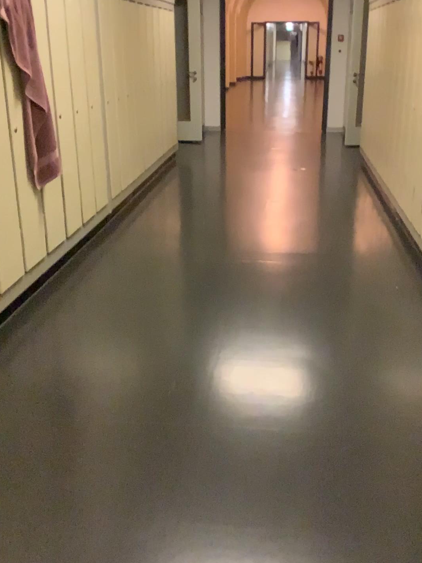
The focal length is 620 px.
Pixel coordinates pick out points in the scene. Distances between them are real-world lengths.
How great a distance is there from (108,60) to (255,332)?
280 cm

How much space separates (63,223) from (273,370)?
6.29ft

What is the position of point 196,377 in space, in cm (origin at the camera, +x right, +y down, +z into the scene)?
(-6, 42, 280)

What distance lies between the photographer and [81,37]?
420 cm

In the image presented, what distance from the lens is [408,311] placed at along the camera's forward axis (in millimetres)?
3400

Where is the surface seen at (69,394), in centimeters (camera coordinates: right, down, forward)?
(-59, 47, 267)

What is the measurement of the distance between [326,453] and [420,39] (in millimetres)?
3020

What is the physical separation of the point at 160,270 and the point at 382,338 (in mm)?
1542

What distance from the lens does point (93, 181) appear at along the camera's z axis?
4602 millimetres

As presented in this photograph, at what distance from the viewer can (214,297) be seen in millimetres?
3627

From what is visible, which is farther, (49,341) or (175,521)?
(49,341)

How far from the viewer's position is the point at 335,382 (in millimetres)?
2731

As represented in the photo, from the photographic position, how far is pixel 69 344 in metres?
3.10

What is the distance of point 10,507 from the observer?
2.05m

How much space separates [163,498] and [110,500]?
17 cm

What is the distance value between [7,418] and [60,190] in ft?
5.93

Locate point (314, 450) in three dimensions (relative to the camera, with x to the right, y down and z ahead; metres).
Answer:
(0.38, 0.61, 2.29)

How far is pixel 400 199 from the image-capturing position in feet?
15.6

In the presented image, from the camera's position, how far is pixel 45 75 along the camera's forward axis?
3585mm
